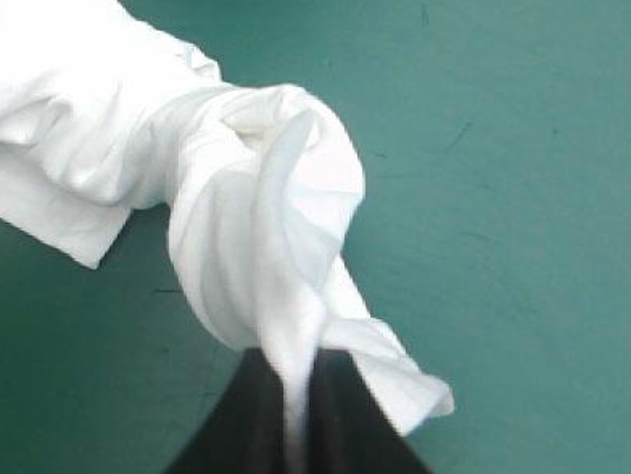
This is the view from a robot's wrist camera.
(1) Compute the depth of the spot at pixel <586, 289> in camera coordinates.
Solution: That's 33.3 centimeters.
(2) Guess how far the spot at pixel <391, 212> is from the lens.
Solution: Somewhere near 34.0 centimeters.
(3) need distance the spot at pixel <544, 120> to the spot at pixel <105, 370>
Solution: Approximately 21.5 centimeters.
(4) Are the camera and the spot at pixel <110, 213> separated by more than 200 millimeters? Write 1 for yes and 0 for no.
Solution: 1
